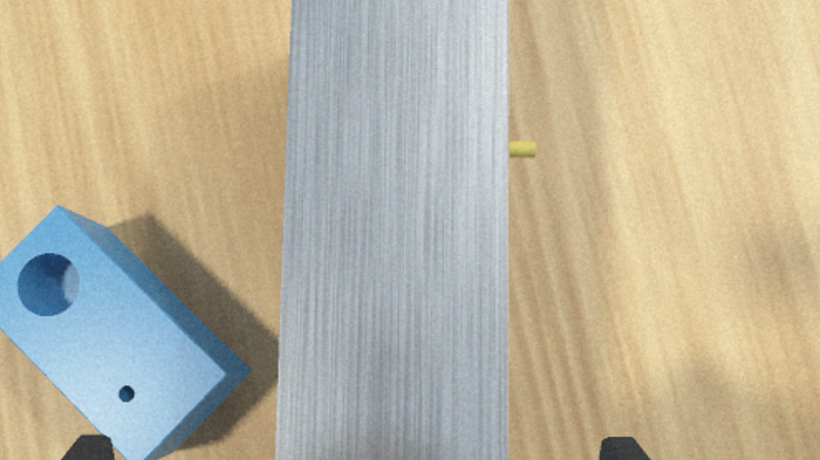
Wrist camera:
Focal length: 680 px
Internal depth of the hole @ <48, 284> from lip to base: 2 centimeters
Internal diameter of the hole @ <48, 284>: 2 centimeters
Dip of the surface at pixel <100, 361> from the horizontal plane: 0°
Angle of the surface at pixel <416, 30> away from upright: 90°
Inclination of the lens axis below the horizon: 79°
